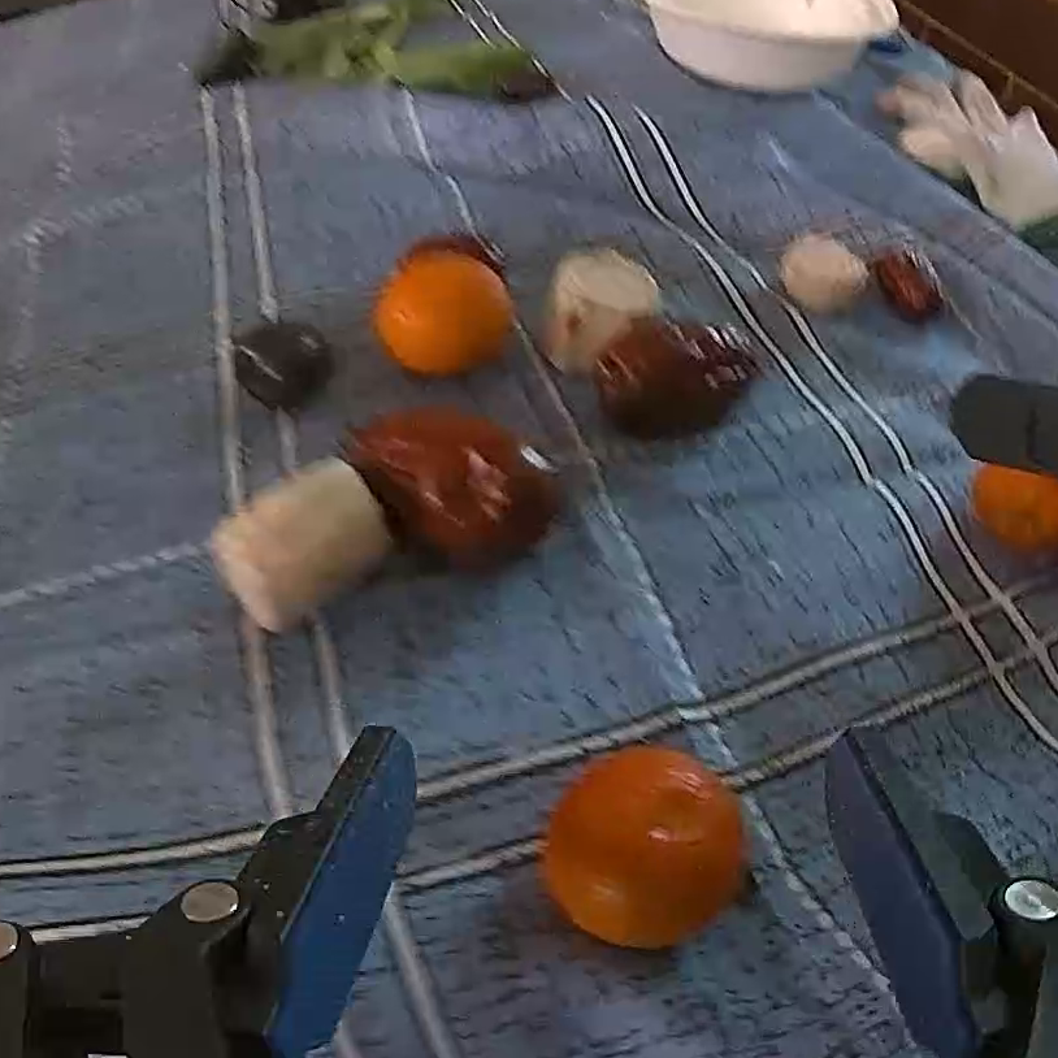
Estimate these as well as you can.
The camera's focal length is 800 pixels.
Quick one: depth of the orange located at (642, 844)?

0.111 m

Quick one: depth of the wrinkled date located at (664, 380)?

0.191 m

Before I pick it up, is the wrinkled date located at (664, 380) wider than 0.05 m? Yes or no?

no

